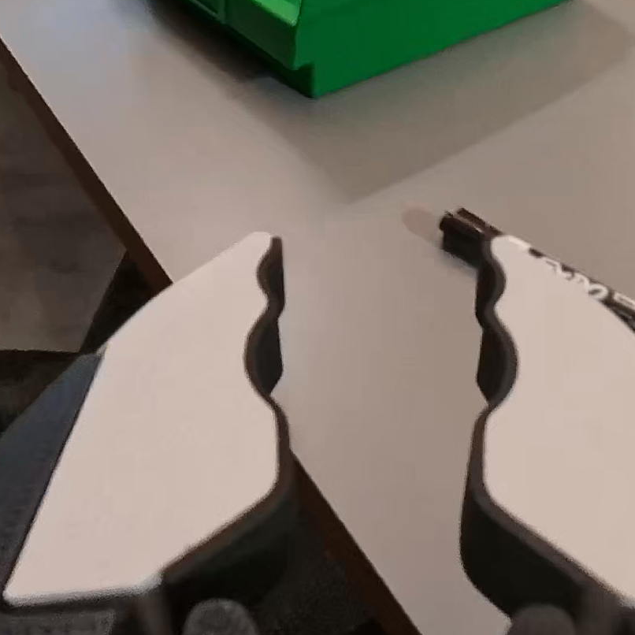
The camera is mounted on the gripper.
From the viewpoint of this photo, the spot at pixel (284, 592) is 876 millimeters away.
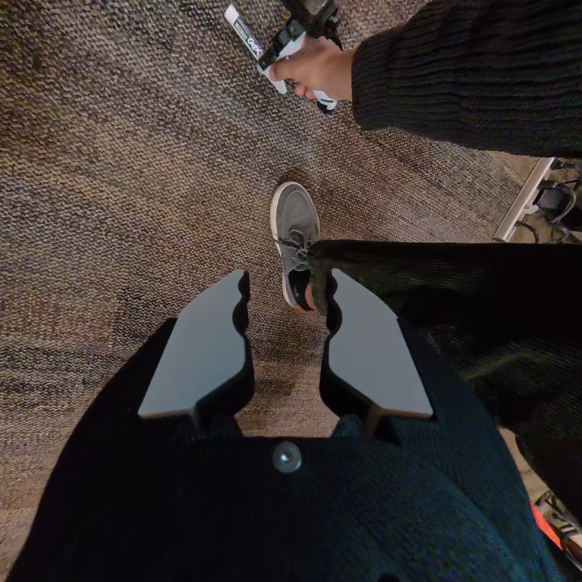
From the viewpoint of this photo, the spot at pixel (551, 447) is 183 millimeters away.
